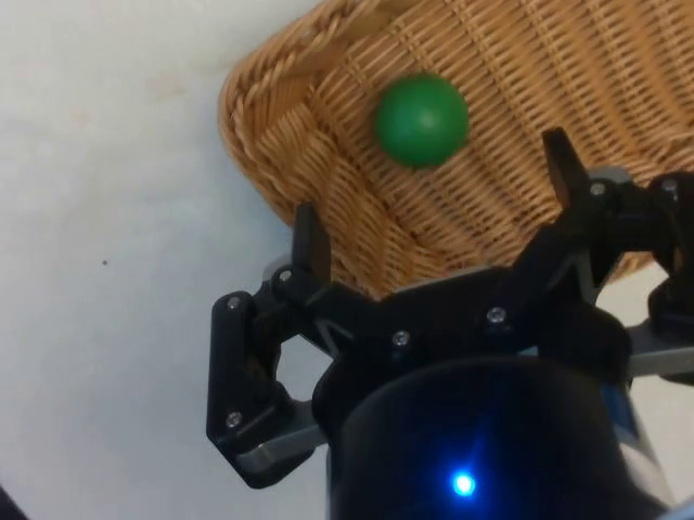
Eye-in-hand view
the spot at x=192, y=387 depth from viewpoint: 450 millimeters
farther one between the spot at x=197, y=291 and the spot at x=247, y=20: The spot at x=197, y=291
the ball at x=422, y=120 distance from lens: 306 millimeters
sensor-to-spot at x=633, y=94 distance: 325 millimeters
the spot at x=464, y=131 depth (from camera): 320 millimeters
